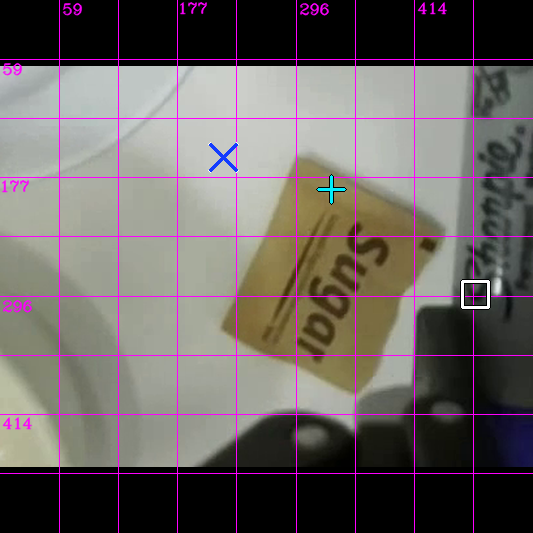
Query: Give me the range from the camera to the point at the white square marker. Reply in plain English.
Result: 161 millimetres or so.
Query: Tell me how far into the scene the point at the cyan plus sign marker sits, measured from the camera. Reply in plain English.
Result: Somewhere near 272 millimetres.
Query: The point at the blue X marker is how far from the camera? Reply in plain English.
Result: The camera is 277 millimetres from the point at the blue X marker.
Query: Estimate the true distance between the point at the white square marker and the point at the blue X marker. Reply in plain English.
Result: They're about 130 millimetres apart.
